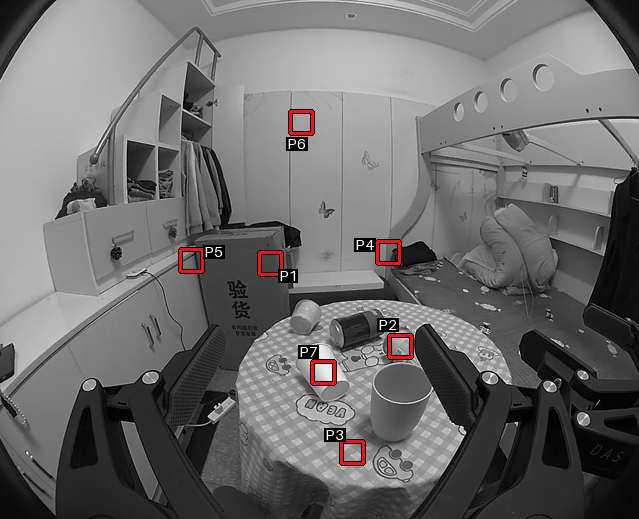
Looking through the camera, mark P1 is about 120.0 cm away.
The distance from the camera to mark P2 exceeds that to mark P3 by 15.6 cm.
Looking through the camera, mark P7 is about 36.8 cm away.
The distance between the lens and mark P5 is 115.6 cm.
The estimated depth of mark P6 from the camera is 167.7 cm.
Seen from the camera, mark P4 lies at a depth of 194.7 cm.
